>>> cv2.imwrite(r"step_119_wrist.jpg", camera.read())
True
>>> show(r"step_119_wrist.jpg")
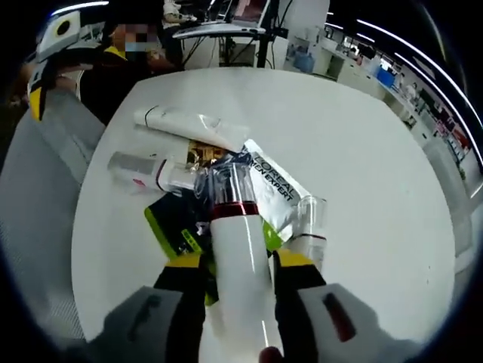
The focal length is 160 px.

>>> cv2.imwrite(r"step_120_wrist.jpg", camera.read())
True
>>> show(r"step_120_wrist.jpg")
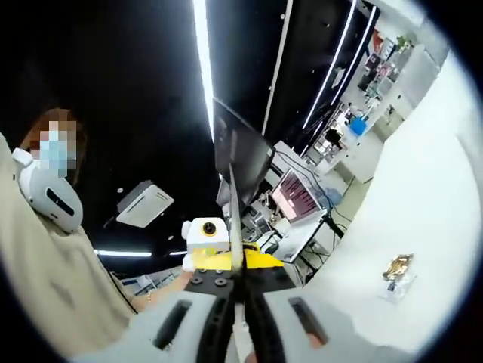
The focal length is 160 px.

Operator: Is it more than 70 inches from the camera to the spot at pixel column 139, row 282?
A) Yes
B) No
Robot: A
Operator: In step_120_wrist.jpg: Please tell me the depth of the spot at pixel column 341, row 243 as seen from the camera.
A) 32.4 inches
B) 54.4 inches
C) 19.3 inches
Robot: C
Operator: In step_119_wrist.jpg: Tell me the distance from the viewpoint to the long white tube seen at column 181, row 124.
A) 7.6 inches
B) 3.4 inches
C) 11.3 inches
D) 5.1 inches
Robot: A
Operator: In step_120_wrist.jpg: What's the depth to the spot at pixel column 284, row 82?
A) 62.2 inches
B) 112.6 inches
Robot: B
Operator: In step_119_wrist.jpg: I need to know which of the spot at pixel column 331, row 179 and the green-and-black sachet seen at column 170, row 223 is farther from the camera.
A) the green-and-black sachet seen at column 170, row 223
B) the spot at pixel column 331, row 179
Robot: B
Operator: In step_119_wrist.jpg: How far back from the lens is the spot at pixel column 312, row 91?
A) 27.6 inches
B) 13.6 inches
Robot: B
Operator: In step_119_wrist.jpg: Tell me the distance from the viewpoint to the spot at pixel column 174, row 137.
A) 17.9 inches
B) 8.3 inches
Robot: B
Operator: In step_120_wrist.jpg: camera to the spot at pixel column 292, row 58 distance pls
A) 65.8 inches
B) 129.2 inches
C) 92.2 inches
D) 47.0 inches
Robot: C
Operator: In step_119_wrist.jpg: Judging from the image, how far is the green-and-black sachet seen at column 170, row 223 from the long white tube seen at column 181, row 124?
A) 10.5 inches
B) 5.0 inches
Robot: B
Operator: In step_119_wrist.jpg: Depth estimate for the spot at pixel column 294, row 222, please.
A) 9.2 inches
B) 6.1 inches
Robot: B
